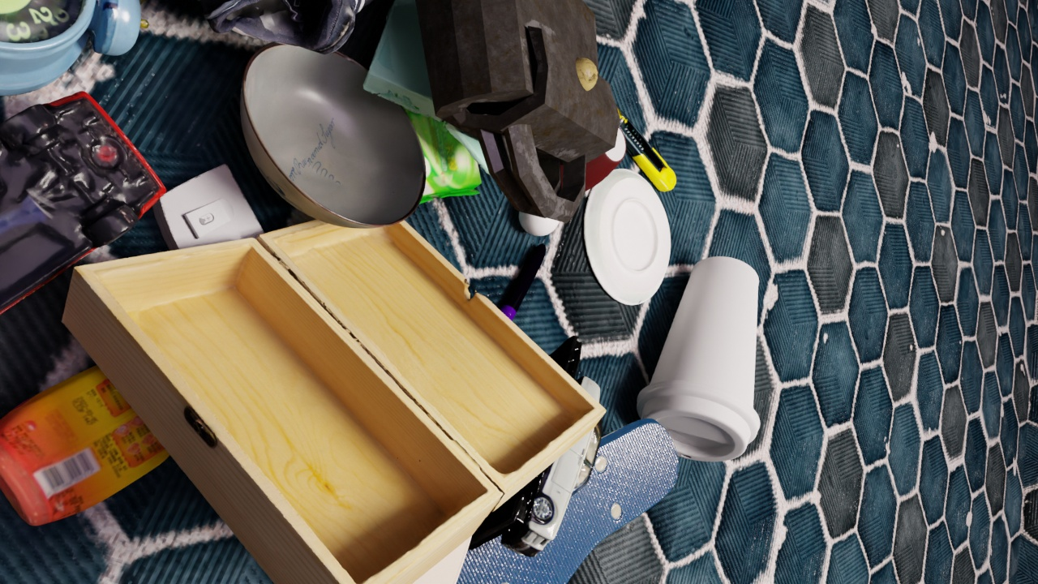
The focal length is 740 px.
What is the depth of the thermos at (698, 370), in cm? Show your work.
Edge pixels: (707, 257), (710, 461)
Physical size parallel to the image plane ≈ 23.5 cm
Size in pixels = √((710 - 707)² + (461 - 257)²) = 204 px
Distance = focal length · physical size / size in pixels = 740 · 23.5 / 204 = 85.2 cm
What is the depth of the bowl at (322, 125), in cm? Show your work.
Edge pixels: (244, 138), (418, 138)
Physical size parallel to the image plane ≈ 12.7 cm
Size in pixels = 418 - 244 = 174 px
Distance = focal length · physical size / size in pixels = 740 · 12.7 / 174 = 54.0 cm
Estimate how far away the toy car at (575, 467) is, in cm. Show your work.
Edge pixels: (573, 336), (483, 544)
Physical size parallel to the image plane ≈ 19.5 cm
Size in pixels = √((573 - 483)² + (544 - 336)²) = 227 px
Distance = focal length · physical size / size in pixels = 740 · 19.5 / 227 = 63.6 cm
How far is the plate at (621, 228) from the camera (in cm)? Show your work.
Edge pixels: (627, 169), (627, 304)
Physical size parallel to the image plane ≈ 15.4 cm
Size in pixels = 304 - 169 = 135 px
Distance = focal length · physical size / size in pixels = 740 · 15.4 / 135 = 84.4 cm
